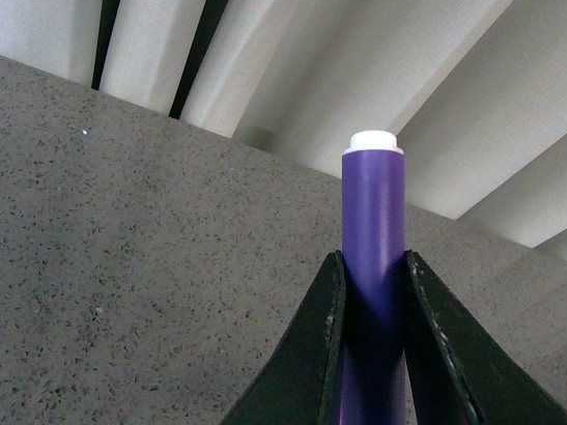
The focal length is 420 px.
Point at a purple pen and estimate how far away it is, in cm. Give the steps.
Location: (374, 163)
Edges: (350, 277), (401, 277)
Span in the image = 401 - 350 = 51 px
Actual span: about 1.1 cm
Depth = focal length * actual span / span in the image = 420 * 1.1 / 51 = 9.1 cm
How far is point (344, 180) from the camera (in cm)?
10.0
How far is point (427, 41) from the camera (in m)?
0.29
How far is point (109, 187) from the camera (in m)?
0.25
